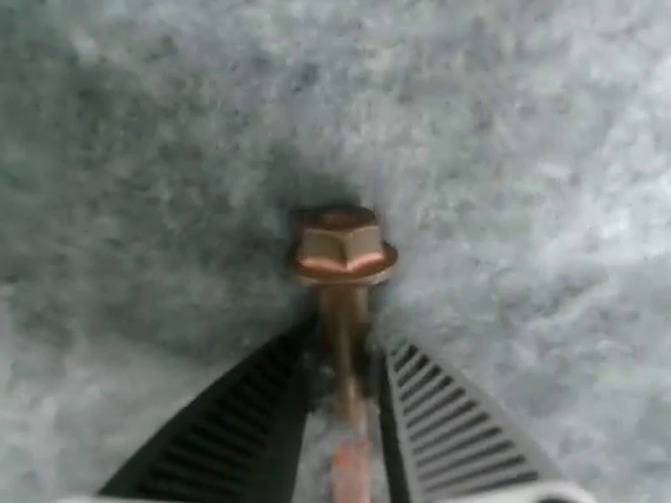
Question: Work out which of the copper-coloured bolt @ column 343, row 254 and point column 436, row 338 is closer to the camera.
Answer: copper-coloured bolt @ column 343, row 254

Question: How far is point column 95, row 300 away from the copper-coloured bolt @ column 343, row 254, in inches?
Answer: 2.1

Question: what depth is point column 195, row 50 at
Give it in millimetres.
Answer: 102

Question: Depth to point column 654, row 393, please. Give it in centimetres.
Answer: 13.1

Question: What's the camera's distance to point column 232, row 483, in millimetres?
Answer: 87

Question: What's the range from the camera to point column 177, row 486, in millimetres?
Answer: 85

